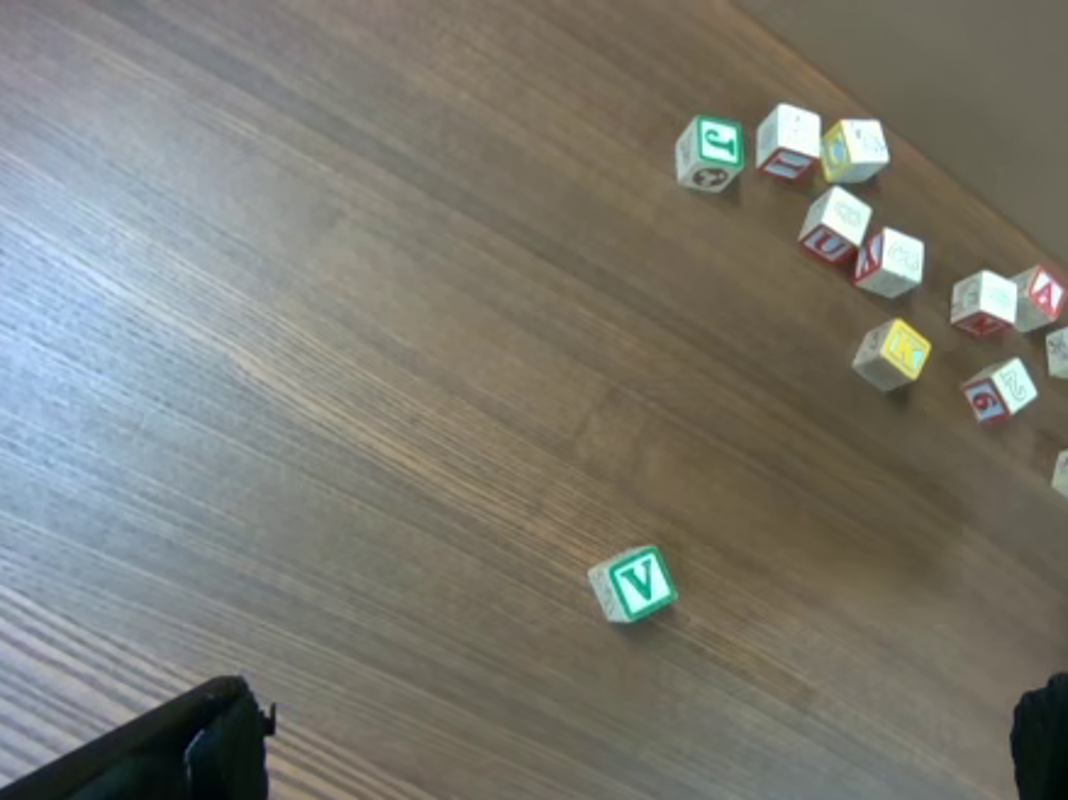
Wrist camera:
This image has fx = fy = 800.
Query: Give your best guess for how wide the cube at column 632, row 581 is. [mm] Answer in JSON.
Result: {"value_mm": 36}
